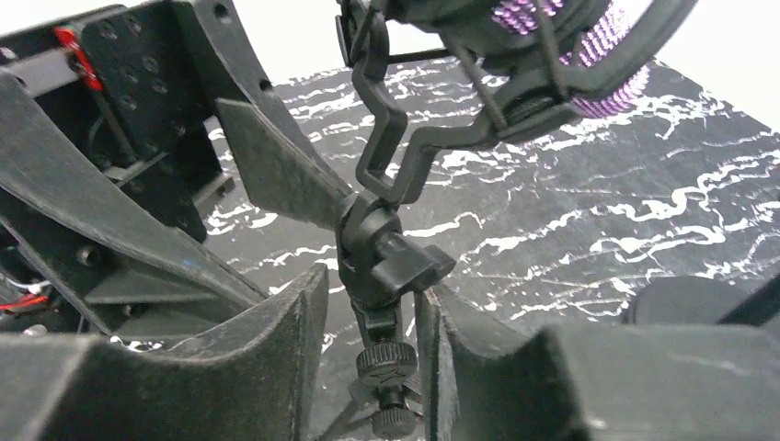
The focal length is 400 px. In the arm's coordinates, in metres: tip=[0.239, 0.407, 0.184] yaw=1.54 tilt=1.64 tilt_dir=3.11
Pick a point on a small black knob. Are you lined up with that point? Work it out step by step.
Small black knob: pixel (385, 360)
Going straight down, the gripper lands at: (371, 283)
Error right in the picture ~ 0.002 m
Error up in the picture ~ -0.009 m
Picture right, in the arm's axes = (cos(yaw), sin(yaw)) = (cos(1.54), sin(1.54)) = (0.031, 1.000)
Picture up, in the arm's axes = (-sin(yaw), cos(yaw)) = (-1.000, 0.031)
Move = error right * picture right + error up * picture up = 0.002 * (0.031, 1.000) + (-0.009) * (-1.000, 0.031) = (0.009, 0.002) m
New position = tip + move = (0.239, 0.407) + (0.009, 0.002) = (0.248, 0.409) m
Distance to move = sqrt(0.009**2 + 0.002**2) = 0.009 m
Lined up (within 0.02 m)? 0.009 < 0.02, so yes
